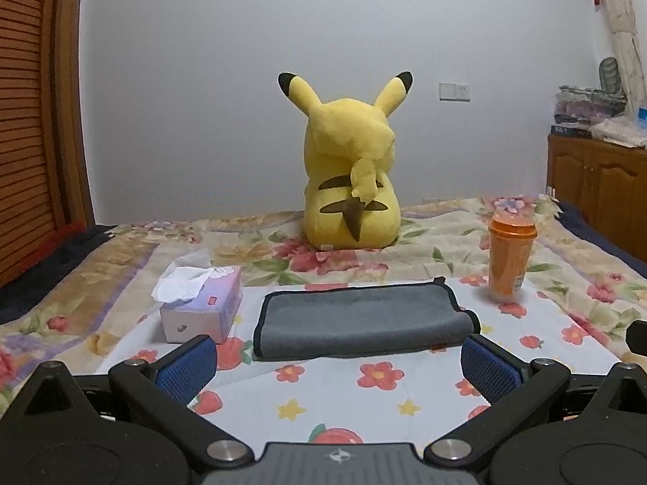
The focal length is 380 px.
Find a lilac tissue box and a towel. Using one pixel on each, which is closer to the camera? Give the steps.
Lilac tissue box: pixel (203, 311), depth ~ 48.0 cm
Towel: pixel (364, 318), depth ~ 53.7 cm
Comparison: 48.0 < 53.7
Closer to the camera: lilac tissue box
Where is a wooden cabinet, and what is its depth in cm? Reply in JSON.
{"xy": [645, 209], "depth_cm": 119.2}
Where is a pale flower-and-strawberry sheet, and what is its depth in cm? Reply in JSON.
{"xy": [338, 387], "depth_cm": 41.3}
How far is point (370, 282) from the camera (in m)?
0.726
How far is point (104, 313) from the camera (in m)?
0.575
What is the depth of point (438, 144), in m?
1.865
